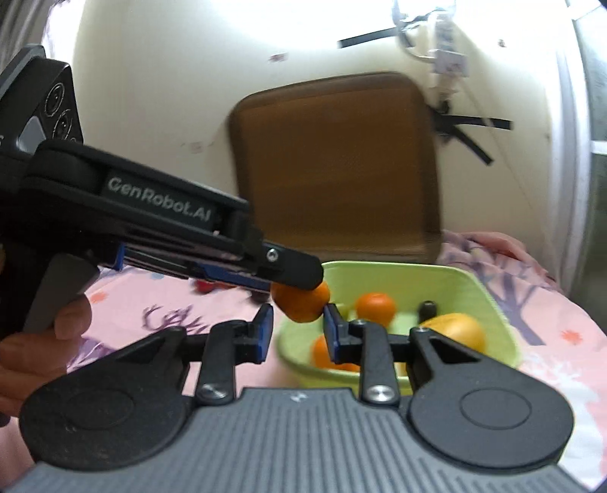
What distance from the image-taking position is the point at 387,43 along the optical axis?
0.407 m

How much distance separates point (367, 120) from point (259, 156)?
214mm

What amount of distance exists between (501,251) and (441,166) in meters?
0.195

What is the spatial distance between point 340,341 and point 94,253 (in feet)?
0.318

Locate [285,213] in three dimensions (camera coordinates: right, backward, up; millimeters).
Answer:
(-25, -542, 60)

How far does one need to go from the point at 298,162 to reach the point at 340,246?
17.2 cm

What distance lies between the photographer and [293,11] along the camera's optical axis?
42.9cm

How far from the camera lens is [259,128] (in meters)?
0.508

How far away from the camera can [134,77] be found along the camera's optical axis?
1.834 feet

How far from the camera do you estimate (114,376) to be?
0.054 metres

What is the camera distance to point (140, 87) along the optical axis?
56.3cm

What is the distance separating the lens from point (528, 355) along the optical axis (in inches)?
7.47

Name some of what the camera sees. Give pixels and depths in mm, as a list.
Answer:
- mandarin [301,302]: 142 mm
- large yellow fruit [455,330]: 162 mm

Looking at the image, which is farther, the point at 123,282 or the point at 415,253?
the point at 415,253

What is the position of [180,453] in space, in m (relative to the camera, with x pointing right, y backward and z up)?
(-0.021, -0.037, -0.037)

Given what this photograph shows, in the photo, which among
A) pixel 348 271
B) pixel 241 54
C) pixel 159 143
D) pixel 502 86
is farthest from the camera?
pixel 159 143

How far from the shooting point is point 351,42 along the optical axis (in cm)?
42.5

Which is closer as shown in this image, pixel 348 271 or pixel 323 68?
pixel 348 271
